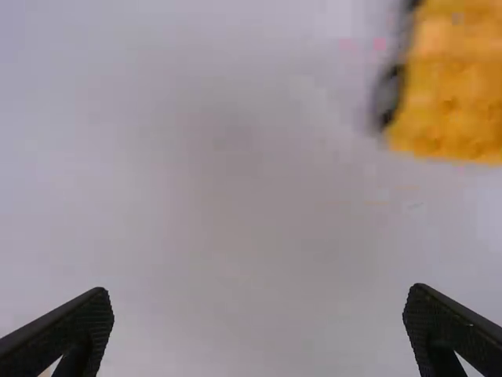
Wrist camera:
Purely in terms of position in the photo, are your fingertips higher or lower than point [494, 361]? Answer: higher
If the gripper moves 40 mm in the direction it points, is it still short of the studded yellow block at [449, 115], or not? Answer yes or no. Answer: yes
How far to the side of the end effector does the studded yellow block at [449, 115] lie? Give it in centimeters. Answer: right: 7.6
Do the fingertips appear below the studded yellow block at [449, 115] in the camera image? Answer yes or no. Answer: yes
